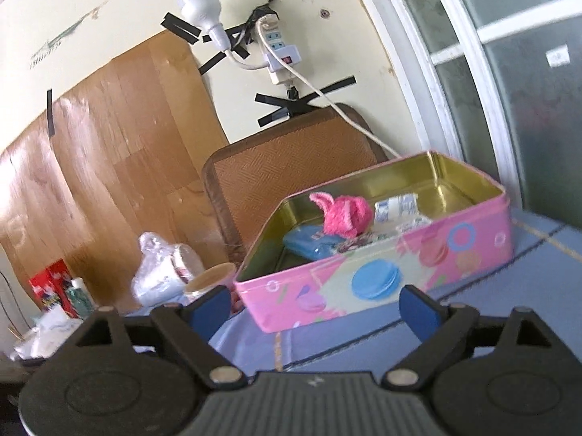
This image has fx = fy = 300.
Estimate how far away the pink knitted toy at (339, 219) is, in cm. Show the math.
Physical span ≈ 4.6 cm
Edge pixels: (338, 235), (342, 196)
Span in pixels = √((342 - 338)² + (235 - 196)²) = 39 px
Depth = focal length × physical span / span in pixels = 300 × 4.6 / 39 = 35.4 cm
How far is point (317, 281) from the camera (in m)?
0.277
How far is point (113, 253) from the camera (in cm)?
59.0
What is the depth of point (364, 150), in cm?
59.1
